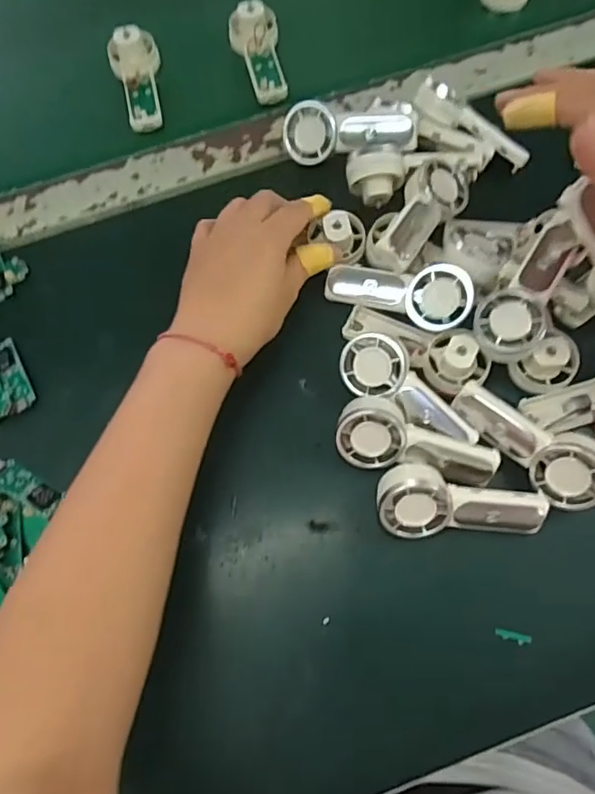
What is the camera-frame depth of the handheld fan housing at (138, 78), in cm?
42.5
